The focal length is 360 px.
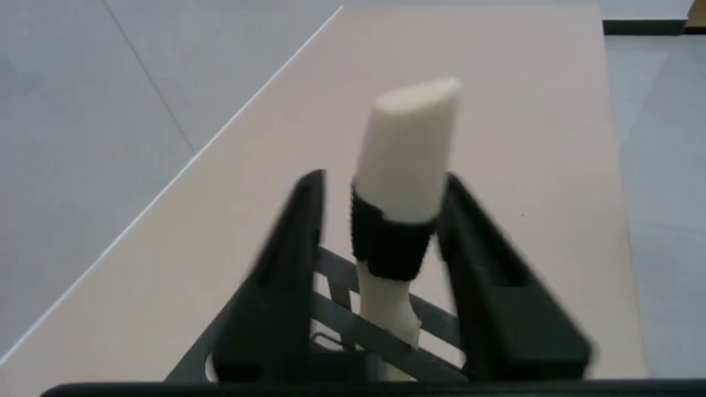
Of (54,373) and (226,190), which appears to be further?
(226,190)

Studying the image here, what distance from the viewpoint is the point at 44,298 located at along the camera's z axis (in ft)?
1.424

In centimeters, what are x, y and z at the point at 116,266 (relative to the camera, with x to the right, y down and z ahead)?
(-31.4, 8.3, 47.9)

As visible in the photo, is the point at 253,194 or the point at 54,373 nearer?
the point at 54,373

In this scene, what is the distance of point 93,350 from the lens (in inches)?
15.52

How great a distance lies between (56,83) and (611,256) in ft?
2.135

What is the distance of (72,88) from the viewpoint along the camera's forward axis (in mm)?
432

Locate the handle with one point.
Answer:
(407, 131)

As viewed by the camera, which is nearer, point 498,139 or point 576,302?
point 576,302

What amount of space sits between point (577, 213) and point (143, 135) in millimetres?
600

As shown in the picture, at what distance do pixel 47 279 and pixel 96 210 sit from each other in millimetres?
99

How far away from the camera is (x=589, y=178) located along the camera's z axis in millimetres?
469

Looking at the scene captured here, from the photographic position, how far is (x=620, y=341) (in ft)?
1.070

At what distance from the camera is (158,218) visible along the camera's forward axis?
0.536 metres

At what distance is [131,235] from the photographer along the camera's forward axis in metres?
0.518

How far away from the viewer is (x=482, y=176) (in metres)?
0.495

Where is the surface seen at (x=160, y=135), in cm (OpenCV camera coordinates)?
(-29.8, -10.7, 56.1)

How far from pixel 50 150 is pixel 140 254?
0.162 m

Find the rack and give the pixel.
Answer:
[335,314]
